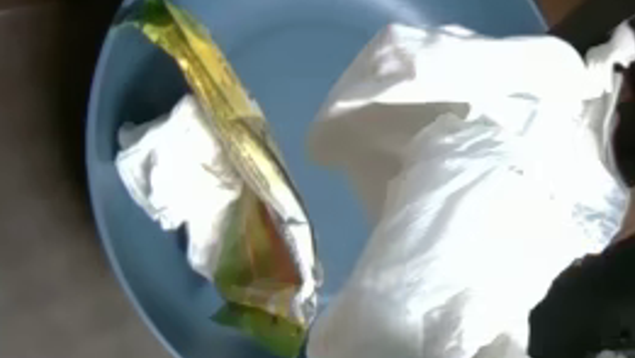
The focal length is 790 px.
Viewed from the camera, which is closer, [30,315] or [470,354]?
[470,354]

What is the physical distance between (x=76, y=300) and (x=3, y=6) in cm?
10.2

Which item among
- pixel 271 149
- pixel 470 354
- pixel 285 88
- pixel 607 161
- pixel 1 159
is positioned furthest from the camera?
pixel 285 88

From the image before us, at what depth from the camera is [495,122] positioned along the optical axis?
11.5cm

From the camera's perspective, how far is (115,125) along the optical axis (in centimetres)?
27.6

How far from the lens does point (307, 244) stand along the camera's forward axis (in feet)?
0.878

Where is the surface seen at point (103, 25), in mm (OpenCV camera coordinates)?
(-73, -54, 306)

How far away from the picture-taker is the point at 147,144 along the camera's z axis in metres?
0.276

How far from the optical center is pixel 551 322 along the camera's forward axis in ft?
0.333

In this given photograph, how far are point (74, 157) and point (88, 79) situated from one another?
0.028 meters

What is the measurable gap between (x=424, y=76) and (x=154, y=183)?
0.585 ft

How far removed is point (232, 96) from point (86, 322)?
0.101m

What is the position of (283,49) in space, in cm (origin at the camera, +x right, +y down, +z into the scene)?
(-1.2, -5.2, 33.1)

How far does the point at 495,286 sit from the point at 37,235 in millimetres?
227

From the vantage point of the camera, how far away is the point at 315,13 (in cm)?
33.3

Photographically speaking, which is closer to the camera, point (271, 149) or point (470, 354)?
point (470, 354)

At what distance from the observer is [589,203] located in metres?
0.111

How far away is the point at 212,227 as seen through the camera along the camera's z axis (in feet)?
0.977

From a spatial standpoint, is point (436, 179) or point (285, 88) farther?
point (285, 88)

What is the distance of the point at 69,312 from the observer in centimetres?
29.8

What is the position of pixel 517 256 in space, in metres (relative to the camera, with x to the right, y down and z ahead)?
(0.027, 0.010, 0.103)

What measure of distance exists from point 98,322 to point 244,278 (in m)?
0.056

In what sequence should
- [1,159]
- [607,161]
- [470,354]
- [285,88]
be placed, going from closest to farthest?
[470,354]
[607,161]
[1,159]
[285,88]
